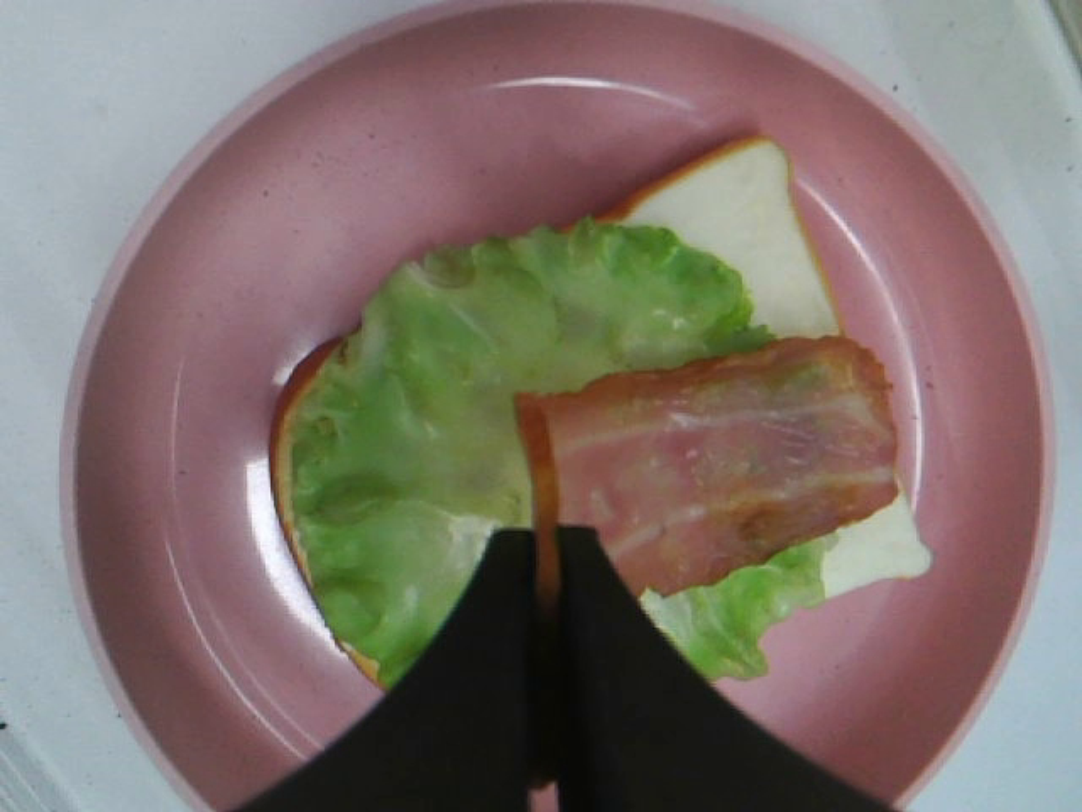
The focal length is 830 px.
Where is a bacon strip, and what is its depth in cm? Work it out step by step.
Position in the image: (727, 459)
Opposite edges: (696, 363), (746, 564)
Size in the image = √((746 - 696)² + (564 - 363)²) = 207 px
Actual size ≈ 4.1 cm
Depth = focal length × actual size / size in the image = 830 × 4.1 / 207 = 16.4 cm
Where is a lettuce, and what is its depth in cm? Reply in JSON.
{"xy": [425, 425], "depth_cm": 16.5}
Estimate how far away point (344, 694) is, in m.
0.20
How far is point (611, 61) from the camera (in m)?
0.18
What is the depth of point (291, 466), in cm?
17.1
